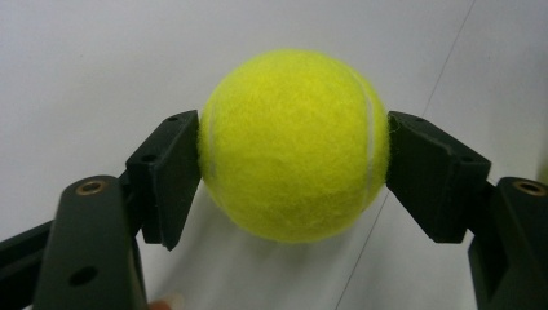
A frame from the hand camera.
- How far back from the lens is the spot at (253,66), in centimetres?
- 8.7 cm
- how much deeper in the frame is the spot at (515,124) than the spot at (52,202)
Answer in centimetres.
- 6.5 cm
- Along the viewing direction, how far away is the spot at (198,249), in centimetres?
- 10.9 cm
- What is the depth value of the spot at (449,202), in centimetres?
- 7.1 cm
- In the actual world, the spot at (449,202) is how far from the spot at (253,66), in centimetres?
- 6.7 cm
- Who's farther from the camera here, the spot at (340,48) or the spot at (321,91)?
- the spot at (340,48)
